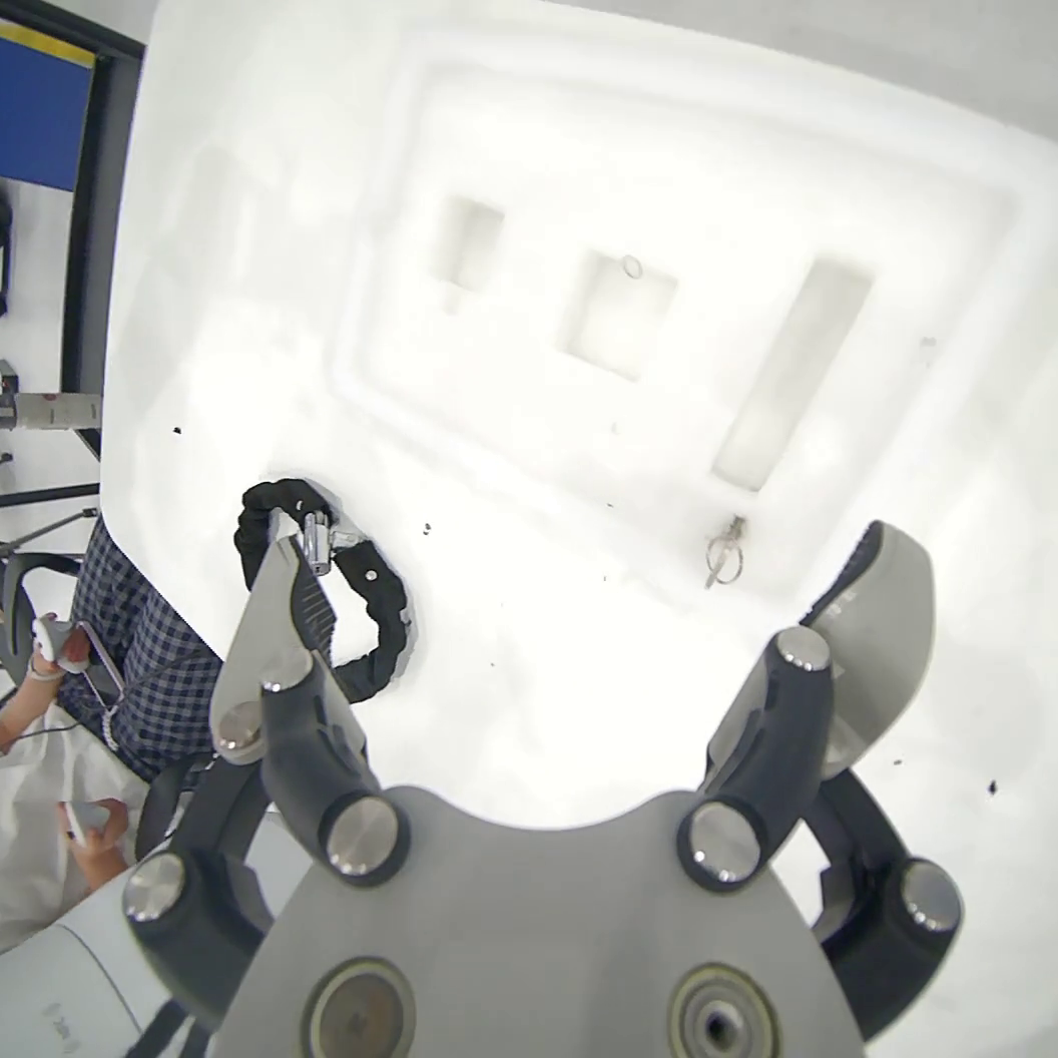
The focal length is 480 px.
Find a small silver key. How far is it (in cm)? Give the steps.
Position in the image: (721, 557)
Opposite edges: (722, 584), (727, 523)
Apparent size = √((727 - 722)² + (584 - 523)²) = 61 px
True size ≈ 2.8 cm
Distance from the camera = focal length × true size / apparent size = 480 × 2.8 / 61 = 22.0 cm
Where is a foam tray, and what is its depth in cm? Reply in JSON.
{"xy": [636, 181], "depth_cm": 20.4}
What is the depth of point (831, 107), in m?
0.16
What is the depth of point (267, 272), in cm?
36.1
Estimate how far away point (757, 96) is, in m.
0.17
